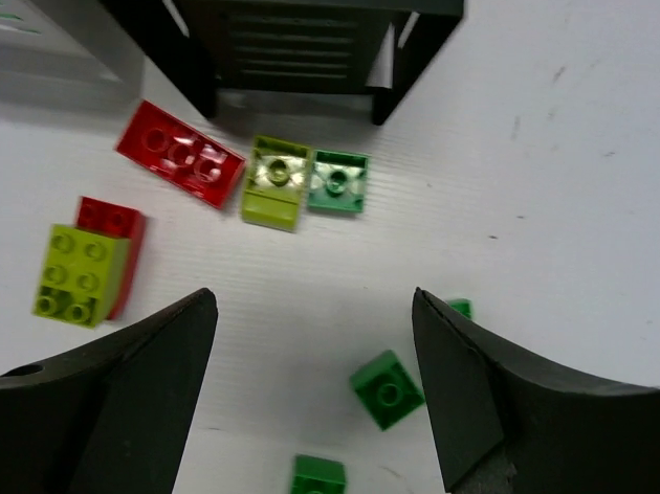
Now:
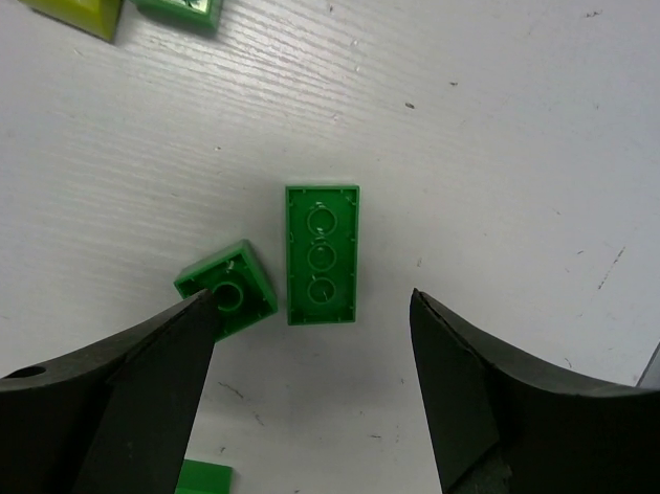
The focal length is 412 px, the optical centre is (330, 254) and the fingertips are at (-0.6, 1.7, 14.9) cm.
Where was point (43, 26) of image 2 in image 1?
[251, 230]
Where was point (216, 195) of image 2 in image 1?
[366, 320]
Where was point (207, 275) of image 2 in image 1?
[375, 381]
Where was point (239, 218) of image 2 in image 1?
[385, 335]
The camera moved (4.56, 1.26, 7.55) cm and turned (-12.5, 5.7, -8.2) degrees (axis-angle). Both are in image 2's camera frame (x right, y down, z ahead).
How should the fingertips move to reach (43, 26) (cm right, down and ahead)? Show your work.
Match in image 1: (251, 230)
Lens distortion: small
Corrected for the turn = (251, 230) rotated by (12.5, -5.7, 8.2) degrees = (215, 121)
Disparity in x = 215 - 43 = 172 px
Pixels from centre = 215 - 330 = -115 px
Depth = (focal length · move right - pixels from centre · move ahead) / disparity = (412 · 4.56 - (-115) · 7.55) / 172 = (1878.72 - (-868.25)) / 172 = 2746.97 / 172 = 16.0 cm
Right of the camera ≈ -11.3 cm
Down from the camera ≈ -9.0 cm
Offset = (right, down, depth) - fingertips = (-11.3, -9.0, 16.0) - (-0.6, 1.7, 14.9) = (-10.7, -10.7, 1.1) cm
Between the fingers? no
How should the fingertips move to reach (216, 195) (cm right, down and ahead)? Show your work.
Match in image 1: (366, 320)
Lens distortion: small
Corrected for the turn = (366, 320) rotated by (12.5, -5.7, 8.2) degrees = (321, 231)
Disparity in x = 321 - 216 = 105 px
Pixels from centre = 321 - 330 = -9 px
Depth = (focal length · move right - pixels from centre · move ahead) / disparity = (412 · 4.56 - (-9) · 7.55) / 105 = (1878.72 - (-67.95)) / 105 = 1946.67 / 105 = 18.5 cm
Right of the camera = (x - centre x) · depth / focal length = (216 - 330) · 18.5 / 412 = -5.1 cm
Down from the camera = (y - centre y) · depth / focal length = (195 - 254) · 18.5 / 412 = -2.6 cm
Offset = (right, down, depth) - fingertips = (-5.1, -2.6, 18.5) - (-0.6, 1.7, 14.9) = (-4.5, -4.3, 3.6) cm
Between the fingers? no
